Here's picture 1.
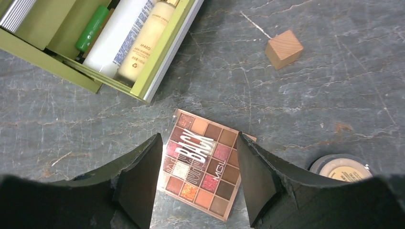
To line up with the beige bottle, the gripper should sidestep left.
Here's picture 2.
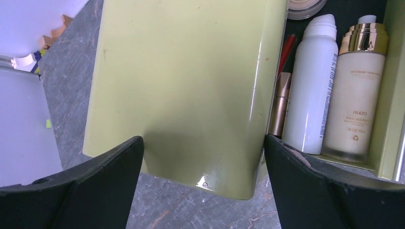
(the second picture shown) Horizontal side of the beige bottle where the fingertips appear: left
